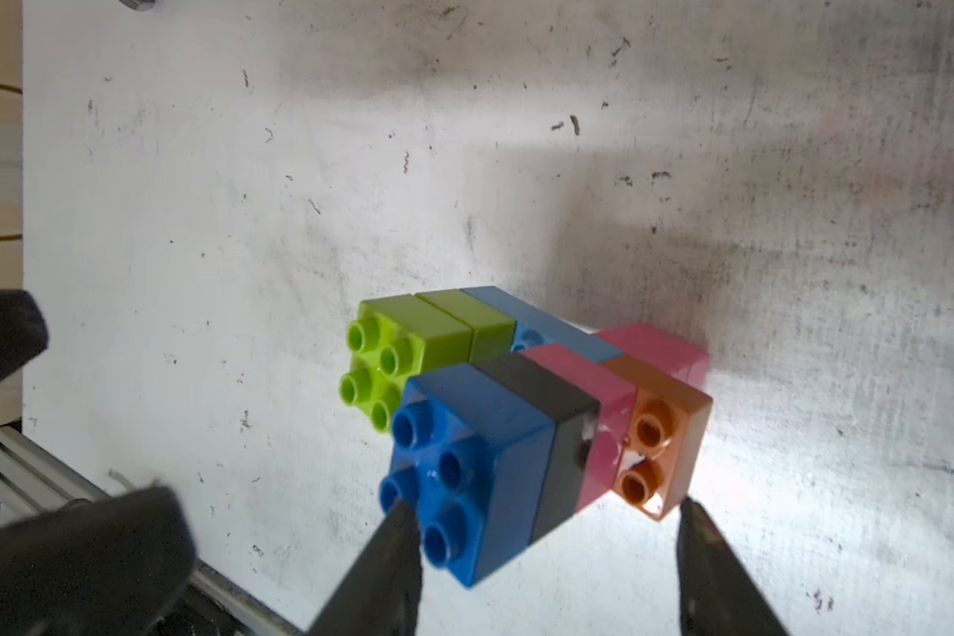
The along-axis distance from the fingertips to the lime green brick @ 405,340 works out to 7.0 centimeters.
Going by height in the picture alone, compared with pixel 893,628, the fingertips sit higher.
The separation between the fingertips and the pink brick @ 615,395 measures 5.3 centimeters.
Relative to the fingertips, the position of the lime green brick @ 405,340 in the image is higher.
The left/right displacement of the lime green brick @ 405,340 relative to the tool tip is 4.6 centimeters left.
